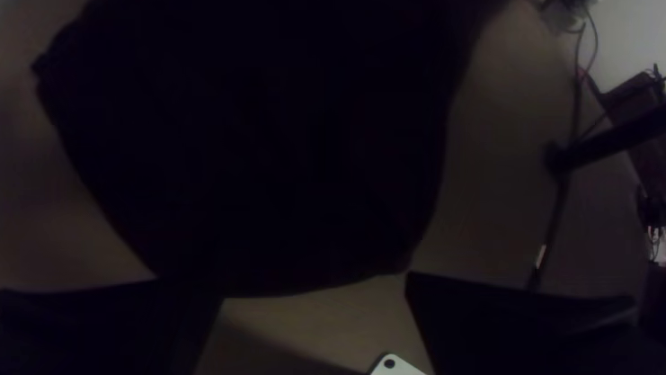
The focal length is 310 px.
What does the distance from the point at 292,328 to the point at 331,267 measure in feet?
0.18

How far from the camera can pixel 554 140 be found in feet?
1.07

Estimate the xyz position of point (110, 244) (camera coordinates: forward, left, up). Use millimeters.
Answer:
(189, 169, -42)

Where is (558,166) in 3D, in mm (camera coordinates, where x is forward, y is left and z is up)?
(304, -275, 28)

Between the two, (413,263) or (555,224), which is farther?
(555,224)

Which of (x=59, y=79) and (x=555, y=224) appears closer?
(x=59, y=79)

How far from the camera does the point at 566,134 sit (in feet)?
1.11

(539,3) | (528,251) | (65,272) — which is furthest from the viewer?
(539,3)

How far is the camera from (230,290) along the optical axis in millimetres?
201

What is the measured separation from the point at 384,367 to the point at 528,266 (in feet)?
0.60

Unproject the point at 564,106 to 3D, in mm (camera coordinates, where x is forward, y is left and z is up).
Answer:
(355, -346, 123)

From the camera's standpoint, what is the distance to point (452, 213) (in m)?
0.26

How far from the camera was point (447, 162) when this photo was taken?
0.27 metres

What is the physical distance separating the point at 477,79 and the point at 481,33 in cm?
9.1

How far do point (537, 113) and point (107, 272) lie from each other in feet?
1.60

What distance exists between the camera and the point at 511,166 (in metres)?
0.29

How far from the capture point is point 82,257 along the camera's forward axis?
0.18 metres

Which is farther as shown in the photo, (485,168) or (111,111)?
(485,168)

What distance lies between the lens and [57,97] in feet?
0.62

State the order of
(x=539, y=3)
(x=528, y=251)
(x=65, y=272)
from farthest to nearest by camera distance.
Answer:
1. (x=539, y=3)
2. (x=528, y=251)
3. (x=65, y=272)

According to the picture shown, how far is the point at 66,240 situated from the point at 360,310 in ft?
0.80

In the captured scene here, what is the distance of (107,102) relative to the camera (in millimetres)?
204

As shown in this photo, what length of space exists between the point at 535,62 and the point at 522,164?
0.19 metres
